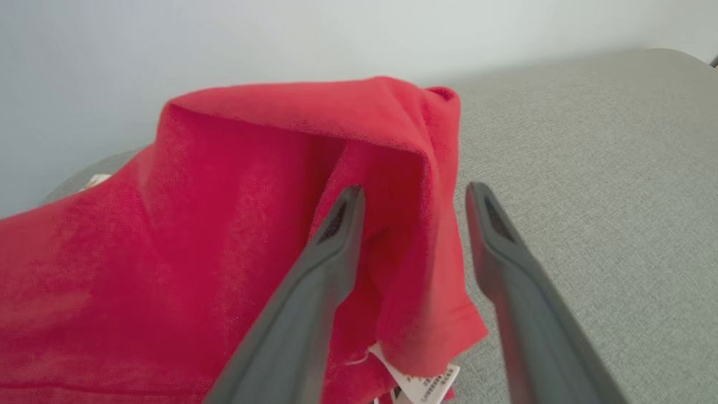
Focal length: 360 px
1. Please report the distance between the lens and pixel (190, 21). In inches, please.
That's 11.0 in.
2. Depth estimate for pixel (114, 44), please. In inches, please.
10.8 in, roughly.
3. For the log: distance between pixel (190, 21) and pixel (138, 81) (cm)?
Looks like 7.2 cm.
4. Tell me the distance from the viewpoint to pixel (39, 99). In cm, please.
About 29.0 cm.
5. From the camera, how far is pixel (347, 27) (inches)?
It's 13.4 in away.
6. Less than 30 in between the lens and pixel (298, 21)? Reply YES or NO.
YES
